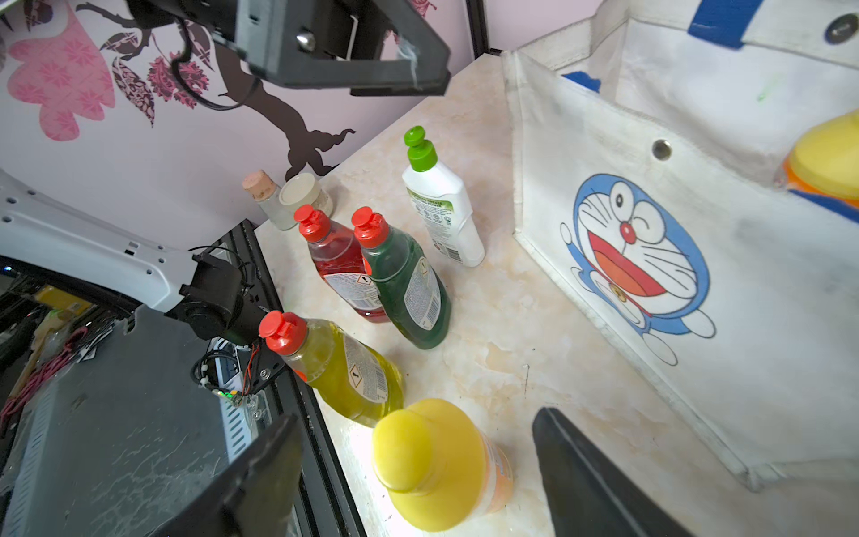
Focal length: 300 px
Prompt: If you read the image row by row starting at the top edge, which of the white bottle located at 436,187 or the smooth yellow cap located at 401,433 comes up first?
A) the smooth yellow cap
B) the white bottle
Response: B) the white bottle

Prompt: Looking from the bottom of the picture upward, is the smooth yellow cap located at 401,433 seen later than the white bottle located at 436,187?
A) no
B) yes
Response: A) no

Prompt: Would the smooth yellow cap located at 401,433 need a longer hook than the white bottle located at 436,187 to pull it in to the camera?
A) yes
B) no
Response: B) no

